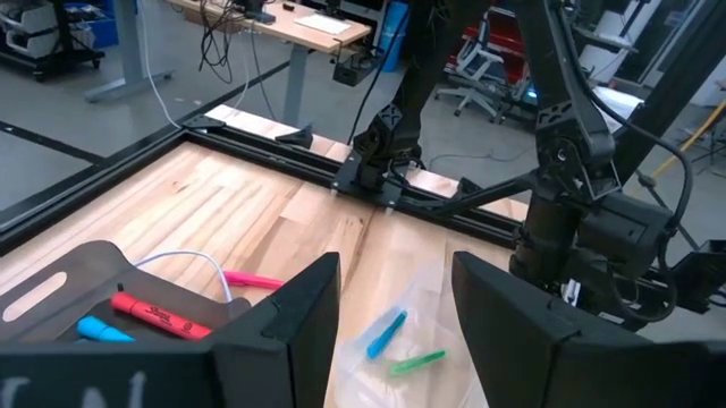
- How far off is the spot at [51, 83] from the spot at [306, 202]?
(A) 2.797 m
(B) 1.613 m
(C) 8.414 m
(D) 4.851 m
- (A) 2.797 m
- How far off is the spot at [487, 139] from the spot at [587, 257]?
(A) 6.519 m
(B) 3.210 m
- (B) 3.210 m
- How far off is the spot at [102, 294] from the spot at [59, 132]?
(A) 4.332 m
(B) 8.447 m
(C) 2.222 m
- (C) 2.222 m
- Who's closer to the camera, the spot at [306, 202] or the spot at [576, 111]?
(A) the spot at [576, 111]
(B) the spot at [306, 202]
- (A) the spot at [576, 111]
